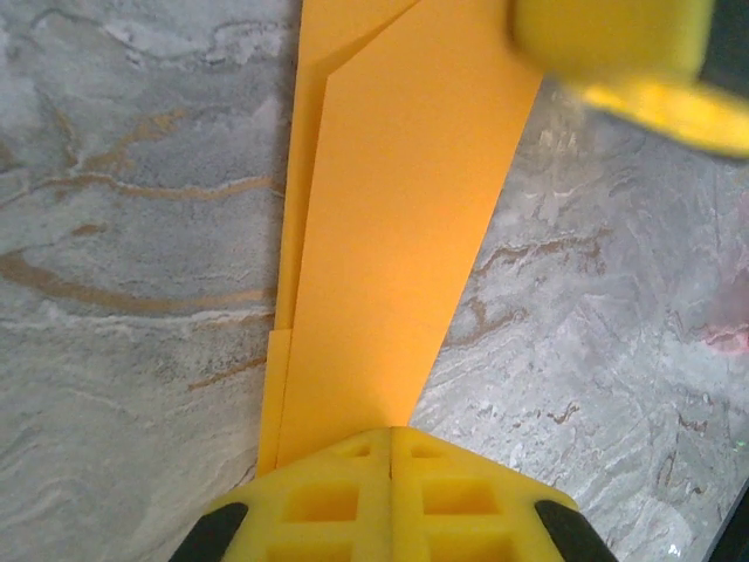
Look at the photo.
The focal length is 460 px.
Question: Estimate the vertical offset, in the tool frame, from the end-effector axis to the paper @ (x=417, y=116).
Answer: 63 millimeters up

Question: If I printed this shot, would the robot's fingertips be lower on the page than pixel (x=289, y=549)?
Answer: No

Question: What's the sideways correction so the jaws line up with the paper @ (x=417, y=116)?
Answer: 5 millimeters to the right

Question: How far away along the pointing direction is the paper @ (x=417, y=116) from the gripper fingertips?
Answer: About 22 millimeters

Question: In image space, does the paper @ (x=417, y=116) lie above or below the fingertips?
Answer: Above

